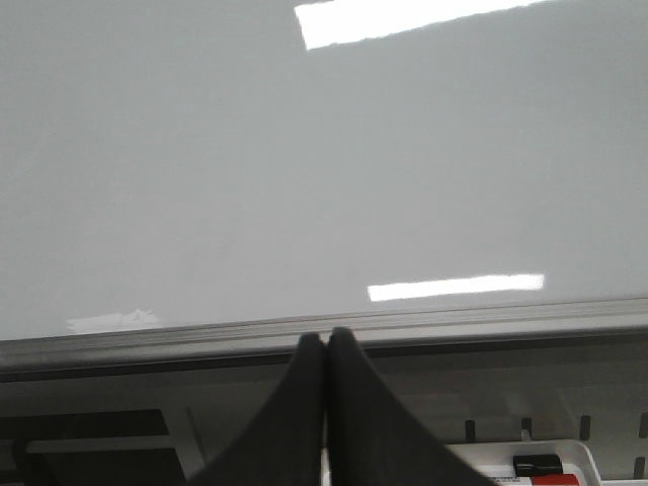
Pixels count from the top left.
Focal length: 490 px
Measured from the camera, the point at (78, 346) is 12.8 inches away.
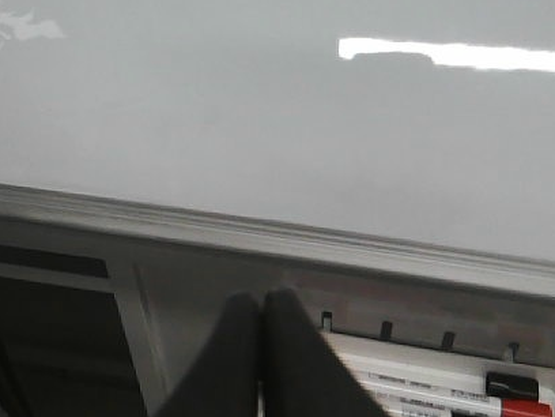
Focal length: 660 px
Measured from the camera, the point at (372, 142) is 12.9 inches away.
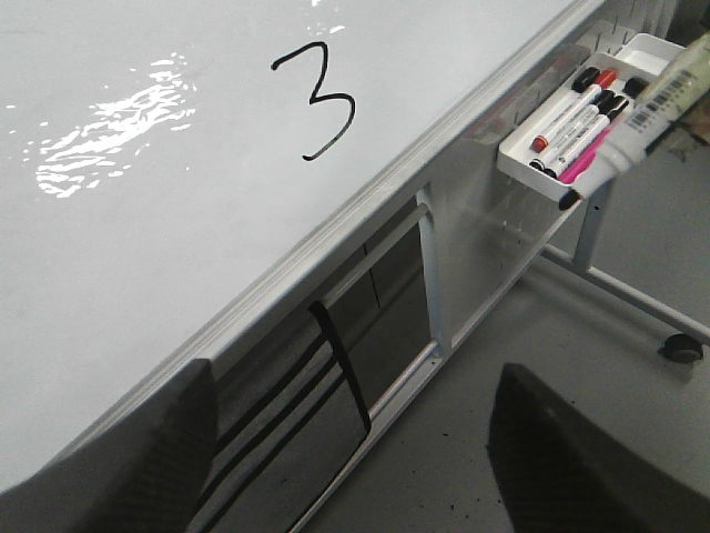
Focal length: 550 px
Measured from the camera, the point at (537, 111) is 22.8 inches away.
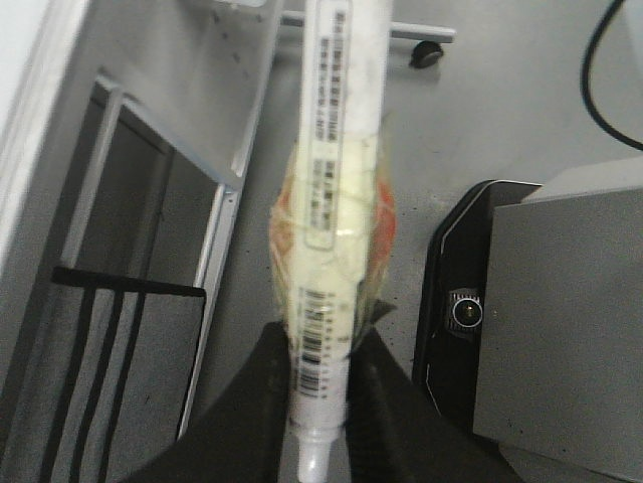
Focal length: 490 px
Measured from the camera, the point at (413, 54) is 42.7 inches away.
